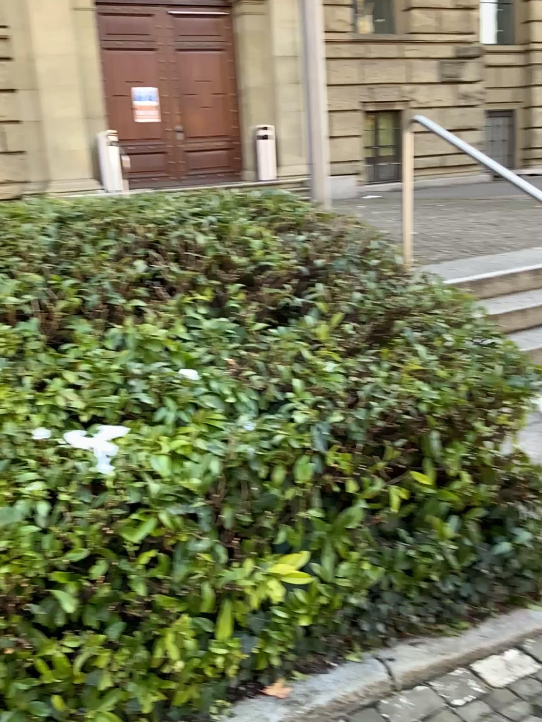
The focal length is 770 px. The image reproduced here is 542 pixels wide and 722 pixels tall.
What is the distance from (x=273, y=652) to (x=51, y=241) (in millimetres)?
1746

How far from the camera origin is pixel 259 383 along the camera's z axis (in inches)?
99.6

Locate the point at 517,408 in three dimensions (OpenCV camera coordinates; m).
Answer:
(0.86, 0.17, 2.70)

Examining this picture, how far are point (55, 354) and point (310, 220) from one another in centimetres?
159

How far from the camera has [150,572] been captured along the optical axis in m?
2.14

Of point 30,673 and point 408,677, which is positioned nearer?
point 30,673

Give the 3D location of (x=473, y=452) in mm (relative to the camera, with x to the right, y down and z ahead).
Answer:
(685, 309, 2615)

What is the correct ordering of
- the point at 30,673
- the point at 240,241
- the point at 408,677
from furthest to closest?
the point at 240,241 → the point at 408,677 → the point at 30,673

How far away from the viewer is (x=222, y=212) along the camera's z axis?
3.56 metres

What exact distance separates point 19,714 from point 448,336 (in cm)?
186

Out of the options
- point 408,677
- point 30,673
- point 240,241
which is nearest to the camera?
point 30,673

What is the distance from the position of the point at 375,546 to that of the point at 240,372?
741mm

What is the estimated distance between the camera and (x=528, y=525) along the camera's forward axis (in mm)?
2742

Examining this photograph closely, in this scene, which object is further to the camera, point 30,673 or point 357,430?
point 357,430

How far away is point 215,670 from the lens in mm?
2299

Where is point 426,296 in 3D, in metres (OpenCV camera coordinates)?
(0.62, -0.26, 3.11)

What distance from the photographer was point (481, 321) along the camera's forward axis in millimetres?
3075

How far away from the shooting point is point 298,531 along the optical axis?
7.72 feet

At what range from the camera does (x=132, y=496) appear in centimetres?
222

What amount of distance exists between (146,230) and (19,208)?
58 cm

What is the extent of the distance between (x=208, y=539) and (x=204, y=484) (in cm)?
16

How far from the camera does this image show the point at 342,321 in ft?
9.55
